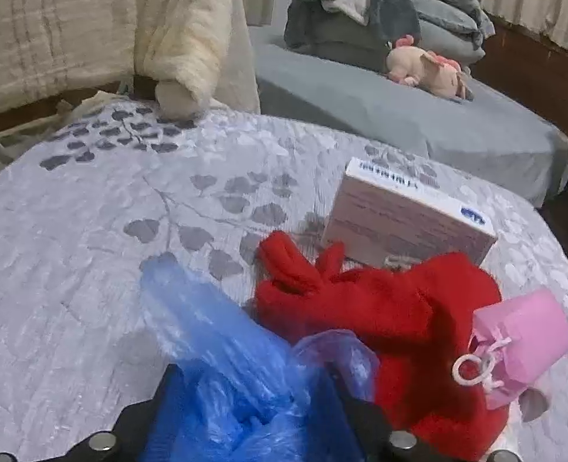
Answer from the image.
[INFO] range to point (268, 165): 32 cm
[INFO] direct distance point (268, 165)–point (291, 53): 111 cm
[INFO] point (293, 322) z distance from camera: 15 cm
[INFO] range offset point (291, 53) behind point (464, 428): 114 cm
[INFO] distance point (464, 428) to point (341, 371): 5 cm
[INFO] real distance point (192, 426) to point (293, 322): 6 cm
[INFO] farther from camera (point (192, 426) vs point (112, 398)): Point (112, 398)
